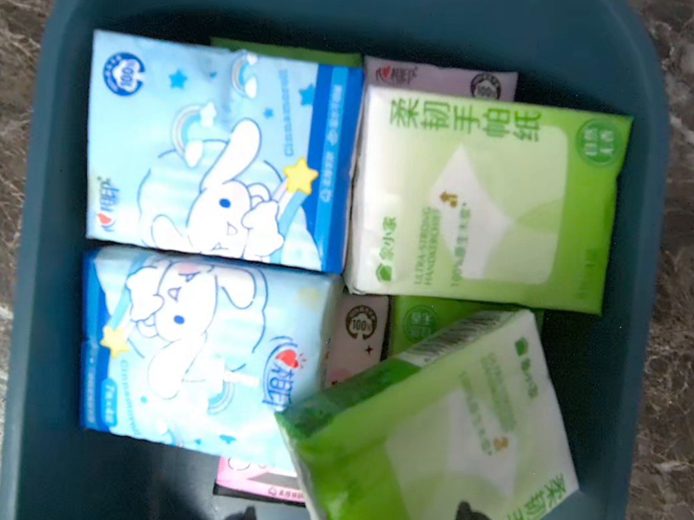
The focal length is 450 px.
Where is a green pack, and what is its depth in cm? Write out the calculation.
Pixel: (485, 180)
Edges: (354, 187), (612, 218)
Size in the image = sqrt((612 - 354)^2 + (218 - 187)^2) = 260 px
Real size ≈ 7.0 cm
Depth = focal length * real size / size in the image = 450 * 7.0 / 260 = 12.1 cm
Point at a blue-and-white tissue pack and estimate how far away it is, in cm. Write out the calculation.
Pixel: (221, 134)
Edges: (88, 134), (351, 170)
Size in the image = sqrt((351 - 88)^2 + (170 - 134)^2) = 265 px
Real size ≈ 7.1 cm
Depth = focal length * real size / size in the image = 450 * 7.1 / 265 = 12.1 cm
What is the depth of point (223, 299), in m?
0.121
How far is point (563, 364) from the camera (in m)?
0.140
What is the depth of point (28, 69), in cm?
17.5
